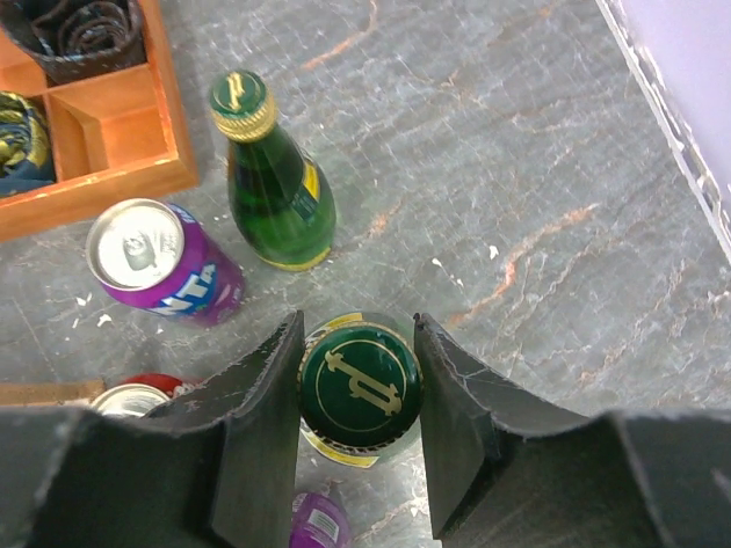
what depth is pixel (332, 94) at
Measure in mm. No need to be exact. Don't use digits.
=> four hundred eight millimetres
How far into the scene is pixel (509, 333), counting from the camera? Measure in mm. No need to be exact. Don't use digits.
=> three hundred fifty-two millimetres
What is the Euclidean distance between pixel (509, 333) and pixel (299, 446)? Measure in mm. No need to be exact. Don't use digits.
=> one hundred eighty-one millimetres
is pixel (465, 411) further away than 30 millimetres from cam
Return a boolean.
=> true
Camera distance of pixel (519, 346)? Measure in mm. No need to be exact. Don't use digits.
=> three hundred forty-nine millimetres
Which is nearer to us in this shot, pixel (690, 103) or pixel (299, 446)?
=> pixel (299, 446)
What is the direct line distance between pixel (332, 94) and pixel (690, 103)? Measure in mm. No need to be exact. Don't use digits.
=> three hundred twenty-five millimetres
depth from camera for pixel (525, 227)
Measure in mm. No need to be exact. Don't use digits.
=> three hundred seventy-five millimetres
